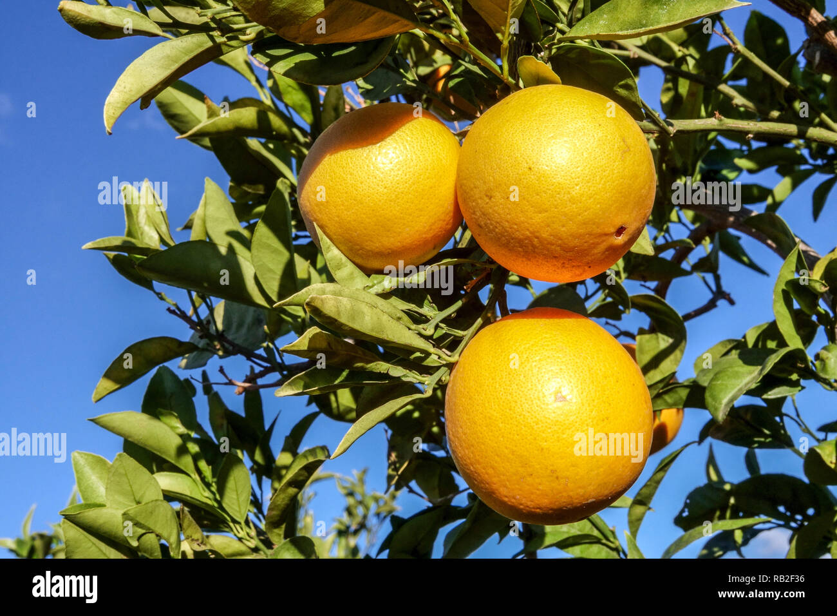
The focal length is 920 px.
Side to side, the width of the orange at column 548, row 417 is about 7.7 centimeters.
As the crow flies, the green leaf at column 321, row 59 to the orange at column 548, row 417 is 15.5 centimeters.
